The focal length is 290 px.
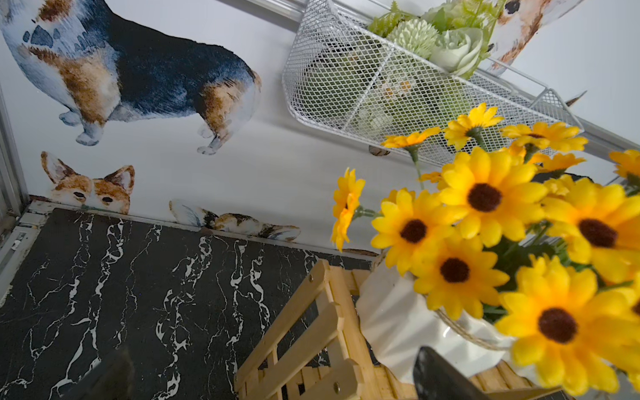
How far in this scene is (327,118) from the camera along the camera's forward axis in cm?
35.1

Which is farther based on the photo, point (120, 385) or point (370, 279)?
point (370, 279)

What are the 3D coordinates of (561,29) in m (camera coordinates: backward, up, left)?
(-0.494, 0.239, -0.354)

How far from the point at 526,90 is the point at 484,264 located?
52.4cm

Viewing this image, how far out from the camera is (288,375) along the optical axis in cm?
27.3

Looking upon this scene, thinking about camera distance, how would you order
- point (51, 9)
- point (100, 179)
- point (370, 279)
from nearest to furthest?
point (370, 279)
point (51, 9)
point (100, 179)

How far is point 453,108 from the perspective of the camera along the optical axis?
372mm

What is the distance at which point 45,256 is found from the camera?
385mm

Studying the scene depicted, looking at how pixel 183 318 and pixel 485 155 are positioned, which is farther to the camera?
pixel 183 318

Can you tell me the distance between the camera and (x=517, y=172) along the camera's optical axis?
0.435 ft

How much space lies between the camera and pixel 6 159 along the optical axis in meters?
0.367

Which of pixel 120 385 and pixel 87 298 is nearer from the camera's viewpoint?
pixel 120 385

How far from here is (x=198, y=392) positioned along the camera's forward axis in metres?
0.380

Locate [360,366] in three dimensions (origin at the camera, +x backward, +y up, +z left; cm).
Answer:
(-19.7, -10.3, -2.5)

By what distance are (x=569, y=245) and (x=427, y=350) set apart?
0.216 feet

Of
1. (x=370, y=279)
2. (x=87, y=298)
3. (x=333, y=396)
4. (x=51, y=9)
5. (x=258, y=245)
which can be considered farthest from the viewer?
(x=258, y=245)

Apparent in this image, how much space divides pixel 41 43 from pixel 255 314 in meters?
0.484

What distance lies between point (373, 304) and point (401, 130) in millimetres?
231

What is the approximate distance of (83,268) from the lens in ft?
1.322

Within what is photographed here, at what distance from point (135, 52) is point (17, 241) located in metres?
0.346

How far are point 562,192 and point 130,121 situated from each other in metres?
0.493

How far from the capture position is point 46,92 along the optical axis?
351mm

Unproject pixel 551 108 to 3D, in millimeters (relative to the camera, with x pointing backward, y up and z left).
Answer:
(-489, 127, -337)
